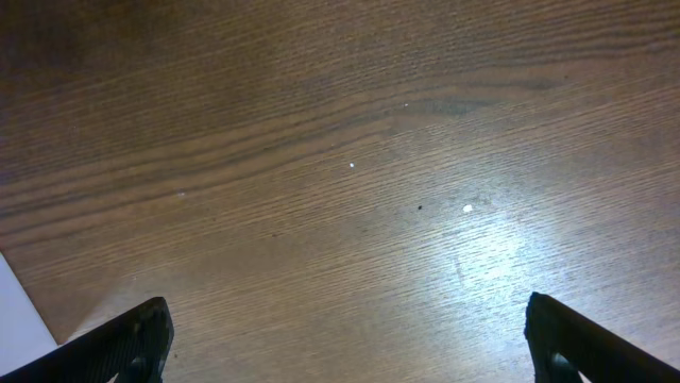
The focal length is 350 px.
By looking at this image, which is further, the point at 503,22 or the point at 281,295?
the point at 281,295

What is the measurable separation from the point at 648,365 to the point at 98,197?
9.31 inches

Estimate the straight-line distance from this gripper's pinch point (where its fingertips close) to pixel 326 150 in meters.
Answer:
0.12

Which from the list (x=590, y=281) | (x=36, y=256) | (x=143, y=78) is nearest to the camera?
(x=143, y=78)

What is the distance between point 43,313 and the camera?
0.698 ft

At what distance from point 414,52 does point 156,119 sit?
0.480 ft

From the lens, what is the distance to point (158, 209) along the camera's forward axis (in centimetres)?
20.1

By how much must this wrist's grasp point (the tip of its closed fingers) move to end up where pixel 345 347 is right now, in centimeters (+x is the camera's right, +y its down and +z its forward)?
(0.6, 7.4, 14.4)

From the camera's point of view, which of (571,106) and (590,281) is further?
(590,281)

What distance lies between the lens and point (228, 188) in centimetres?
20.1

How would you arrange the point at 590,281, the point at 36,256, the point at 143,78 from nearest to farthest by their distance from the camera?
the point at 143,78 < the point at 36,256 < the point at 590,281

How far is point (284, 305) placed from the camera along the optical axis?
0.23m

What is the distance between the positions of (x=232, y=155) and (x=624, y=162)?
0.24m

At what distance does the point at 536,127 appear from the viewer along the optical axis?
0.21m

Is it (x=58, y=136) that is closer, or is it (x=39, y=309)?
(x=58, y=136)

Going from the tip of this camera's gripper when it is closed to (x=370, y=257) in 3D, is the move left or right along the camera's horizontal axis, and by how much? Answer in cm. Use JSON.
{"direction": "right", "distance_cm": 2.2}

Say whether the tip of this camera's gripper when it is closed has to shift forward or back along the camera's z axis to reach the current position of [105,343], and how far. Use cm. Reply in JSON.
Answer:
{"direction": "back", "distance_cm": 2.5}

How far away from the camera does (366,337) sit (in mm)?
238

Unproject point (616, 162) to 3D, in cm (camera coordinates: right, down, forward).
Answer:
(17.8, -1.8, 21.8)

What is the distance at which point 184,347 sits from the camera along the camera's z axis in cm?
22.8

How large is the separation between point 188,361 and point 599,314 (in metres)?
0.29

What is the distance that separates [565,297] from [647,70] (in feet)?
0.51

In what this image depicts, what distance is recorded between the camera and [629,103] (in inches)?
8.17

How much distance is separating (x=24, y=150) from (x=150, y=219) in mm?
73

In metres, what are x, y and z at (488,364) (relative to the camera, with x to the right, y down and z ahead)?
(0.112, 0.129, 0.254)

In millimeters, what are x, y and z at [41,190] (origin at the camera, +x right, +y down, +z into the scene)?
(-167, 0, 193)

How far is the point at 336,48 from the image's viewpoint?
18.5 cm
